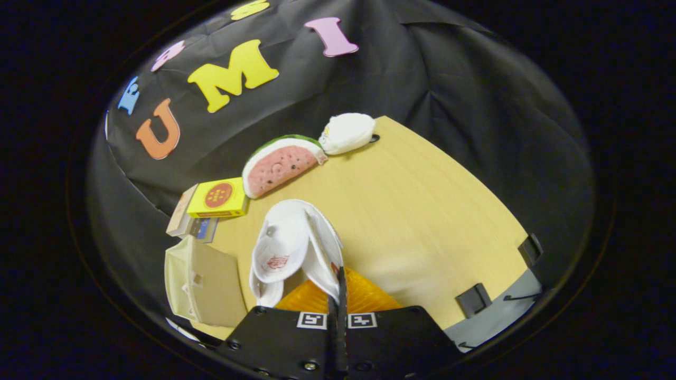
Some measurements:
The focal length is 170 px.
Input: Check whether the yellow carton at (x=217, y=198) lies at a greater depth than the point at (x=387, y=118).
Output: no
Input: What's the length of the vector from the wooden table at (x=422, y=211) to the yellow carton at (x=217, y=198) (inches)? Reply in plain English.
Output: Best guess: 25.5 inches.
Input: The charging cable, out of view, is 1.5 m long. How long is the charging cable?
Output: 1.5 m
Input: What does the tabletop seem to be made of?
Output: Light-coloured wood
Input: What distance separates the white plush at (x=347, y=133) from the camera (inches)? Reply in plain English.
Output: 19.2 inches.
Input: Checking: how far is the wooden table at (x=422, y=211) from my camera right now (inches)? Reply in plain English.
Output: The depth is 13.3 inches.
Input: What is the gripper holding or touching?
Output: A white fabric item, perhaps a cap
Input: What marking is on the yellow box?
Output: It has a dark red circle with yellow dots on it.
